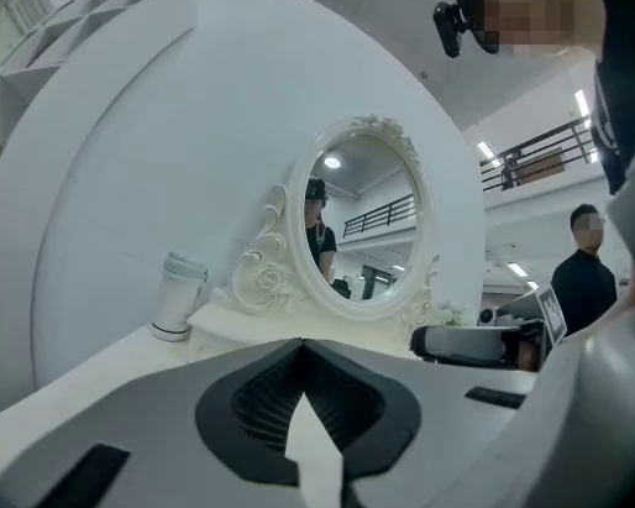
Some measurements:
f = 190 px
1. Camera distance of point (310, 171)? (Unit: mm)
482 mm
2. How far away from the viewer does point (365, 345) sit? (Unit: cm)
49.7 cm
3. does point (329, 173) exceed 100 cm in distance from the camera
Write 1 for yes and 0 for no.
0
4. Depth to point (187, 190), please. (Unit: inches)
16.4 in
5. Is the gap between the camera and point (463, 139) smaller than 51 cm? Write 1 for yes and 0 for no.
0
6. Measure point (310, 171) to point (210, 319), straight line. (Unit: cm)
43.1 cm
